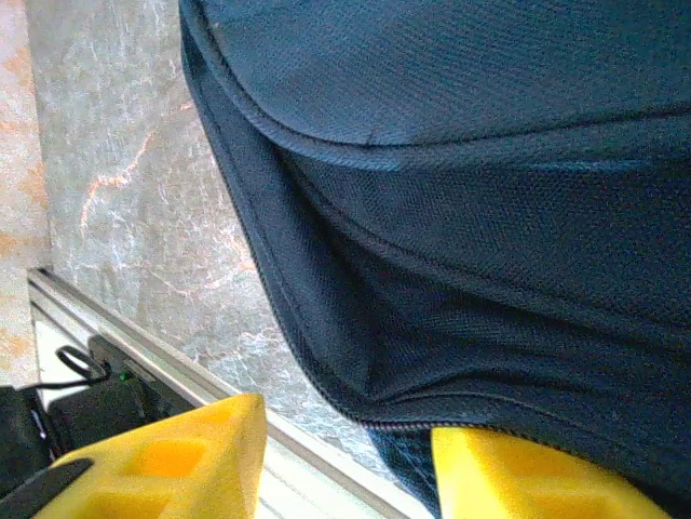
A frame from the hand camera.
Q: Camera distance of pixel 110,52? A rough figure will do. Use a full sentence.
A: In this image, the depth of pixel 110,52 is roughly 32 cm.
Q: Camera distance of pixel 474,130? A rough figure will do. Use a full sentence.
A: In this image, the depth of pixel 474,130 is roughly 7 cm.
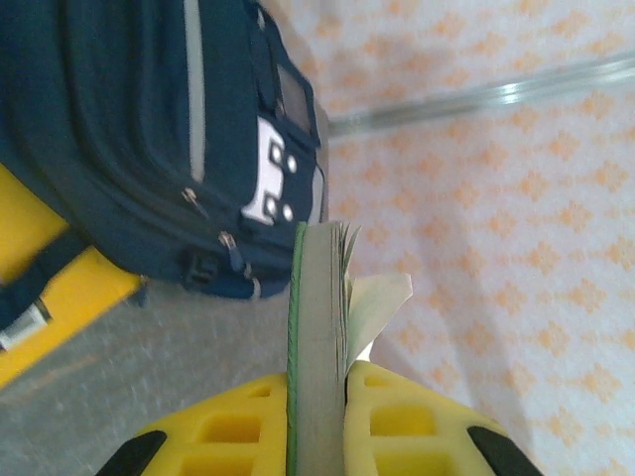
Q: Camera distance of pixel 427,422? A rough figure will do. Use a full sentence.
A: In this image, the depth of pixel 427,422 is roughly 7 cm.
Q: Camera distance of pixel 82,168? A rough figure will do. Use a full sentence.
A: In this image, the depth of pixel 82,168 is roughly 24 cm.
